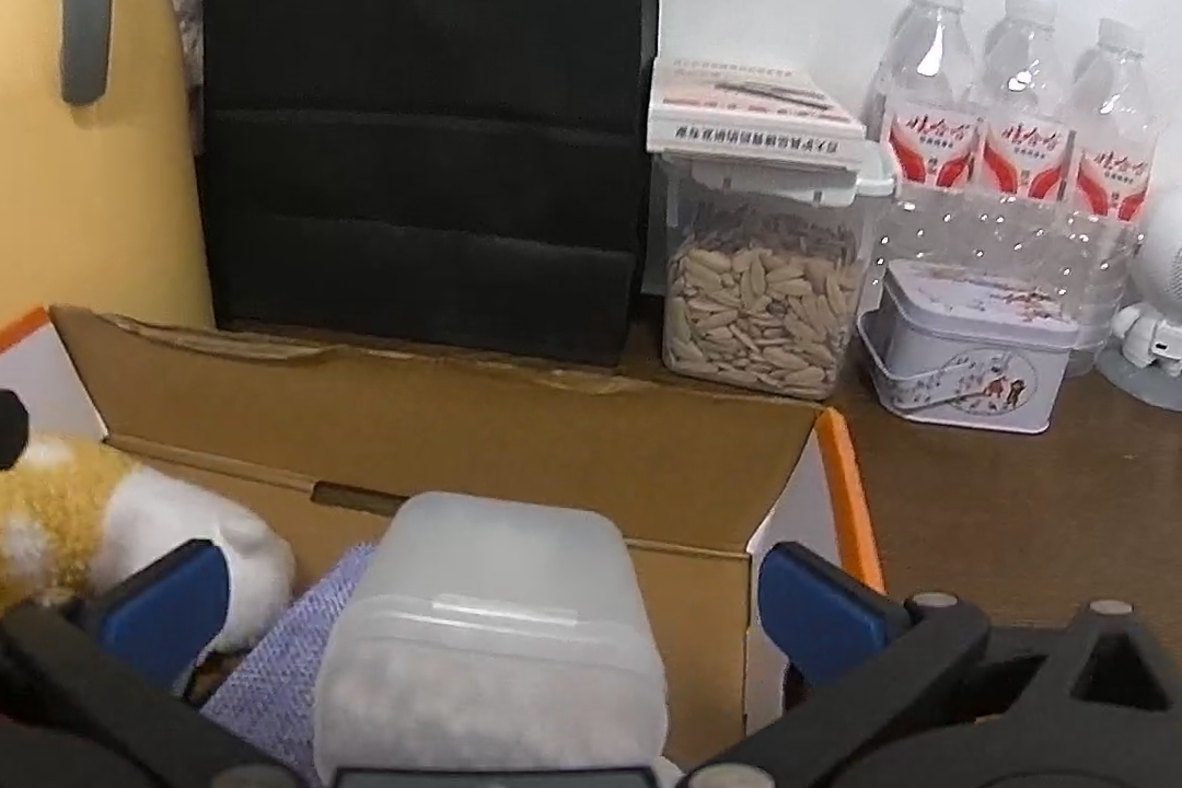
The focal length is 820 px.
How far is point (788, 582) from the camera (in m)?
0.119
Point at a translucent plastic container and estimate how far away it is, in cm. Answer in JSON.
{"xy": [771, 244], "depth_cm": 37.5}
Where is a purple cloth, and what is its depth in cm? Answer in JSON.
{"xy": [261, 704], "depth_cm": 18.3}
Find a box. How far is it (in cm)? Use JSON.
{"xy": [960, 348], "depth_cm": 36.3}
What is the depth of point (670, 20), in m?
0.462
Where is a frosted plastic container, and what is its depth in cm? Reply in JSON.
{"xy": [491, 639], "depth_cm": 14.0}
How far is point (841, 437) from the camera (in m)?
0.239
